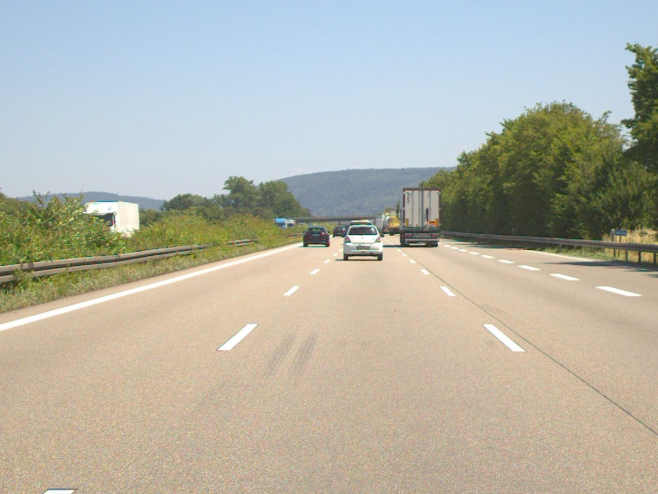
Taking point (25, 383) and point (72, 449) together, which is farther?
point (25, 383)

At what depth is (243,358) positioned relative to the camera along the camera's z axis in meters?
21.0

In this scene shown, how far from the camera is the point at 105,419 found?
14.8 meters

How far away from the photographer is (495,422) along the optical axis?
14531 mm

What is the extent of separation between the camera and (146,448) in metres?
12.8

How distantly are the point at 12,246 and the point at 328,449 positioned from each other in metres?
23.6

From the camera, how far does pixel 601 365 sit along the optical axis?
20.3 metres

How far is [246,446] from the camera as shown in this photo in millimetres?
12953

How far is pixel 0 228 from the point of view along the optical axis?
37683mm

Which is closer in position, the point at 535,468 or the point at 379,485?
the point at 379,485

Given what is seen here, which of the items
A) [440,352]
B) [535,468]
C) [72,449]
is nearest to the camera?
[535,468]

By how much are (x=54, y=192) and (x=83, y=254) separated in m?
5.20

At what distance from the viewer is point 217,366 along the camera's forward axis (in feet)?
65.5

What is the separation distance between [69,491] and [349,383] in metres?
7.37

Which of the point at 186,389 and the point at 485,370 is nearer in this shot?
the point at 186,389

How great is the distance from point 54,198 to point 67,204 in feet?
1.35

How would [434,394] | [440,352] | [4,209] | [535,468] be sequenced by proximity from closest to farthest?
[535,468] < [434,394] < [440,352] < [4,209]

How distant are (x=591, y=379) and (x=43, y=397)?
5.40 metres

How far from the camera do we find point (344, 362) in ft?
68.3

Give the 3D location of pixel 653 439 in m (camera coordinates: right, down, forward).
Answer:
(2.34, 1.37, 13.56)

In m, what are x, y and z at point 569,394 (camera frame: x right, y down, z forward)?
(2.17, 1.32, 16.98)

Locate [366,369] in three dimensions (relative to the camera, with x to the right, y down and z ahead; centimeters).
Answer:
(39, 128, 1992)

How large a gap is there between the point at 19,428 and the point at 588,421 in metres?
4.33
